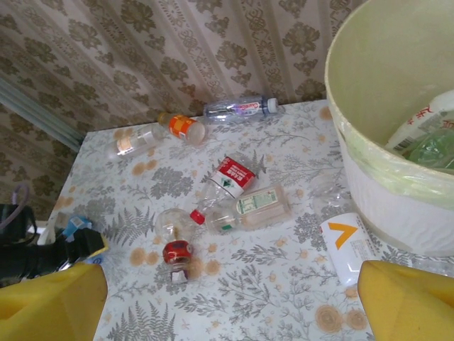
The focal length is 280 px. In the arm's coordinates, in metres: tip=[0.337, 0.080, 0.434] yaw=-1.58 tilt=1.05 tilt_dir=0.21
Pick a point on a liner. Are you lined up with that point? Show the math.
Liner: at (386, 174)
Spot straight below the gripper: (331, 328)
Offset right in the image ≈ 0.087 m
Offset up in the image ≈ 0.099 m
Image right, in the arm's axes = (cos(yaw), sin(yaw)) = (cos(-1.58), sin(-1.58)) = (-0.009, -1.000)
Image up, in the arm's axes = (-sin(yaw), cos(yaw)) = (1.000, -0.009)
Move = offset right × image right + offset up × image up = 0.087 × (-0.009, -1.000) + 0.099 × (1.000, -0.009) = (0.098, -0.088) m
Target = tip + move = (0.337, 0.080) + (0.098, -0.088) = (0.435, -0.008) m
Length of the move = √(0.098² + (-0.088)²) = 0.132 m
Lined up (within 0.02 m)? 0.132 ≥ 0.02, so no
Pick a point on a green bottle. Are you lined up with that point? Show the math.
Green bottle: at (434, 148)
Spot straight below the gripper: (331, 328)
Offset right in the image ≈ 0.175 m
Offset up in the image ≈ 0.183 m
Image right, in the arm's axes = (cos(yaw), sin(yaw)) = (cos(-1.58), sin(-1.58)) = (-0.009, -1.000)
Image up, in the arm's axes = (-sin(yaw), cos(yaw)) = (1.000, -0.009)
Move = offset right × image right + offset up × image up = 0.175 × (-0.009, -1.000) + 0.183 × (1.000, -0.009) = (0.181, -0.177) m
Target = tip + move = (0.337, 0.080) + (0.181, -0.177) = (0.518, -0.097) m
Length of the move = √(0.181² + (-0.177)²) = 0.253 m
Lined up (within 0.02 m)? 0.253 ≥ 0.02, so no
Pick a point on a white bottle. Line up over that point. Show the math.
White bottle: at (418, 117)
Spot straight below the gripper: (331, 328)
Offset right in the image ≈ 0.181 m
Offset up in the image ≈ 0.244 m
Image right, in the arm's axes = (cos(yaw), sin(yaw)) = (cos(-1.58), sin(-1.58)) = (-0.009, -1.000)
Image up, in the arm's axes = (-sin(yaw), cos(yaw)) = (1.000, -0.009)
Move = offset right × image right + offset up × image up = 0.181 × (-0.009, -1.000) + 0.244 × (1.000, -0.009) = (0.242, -0.183) m
Target = tip + move = (0.337, 0.080) + (0.242, -0.183) = (0.579, -0.103) m
Length of the move = √(0.242² + (-0.183)²) = 0.303 m
Lined up before moving (within 0.02 m)? 0.303 ≥ 0.02, so no
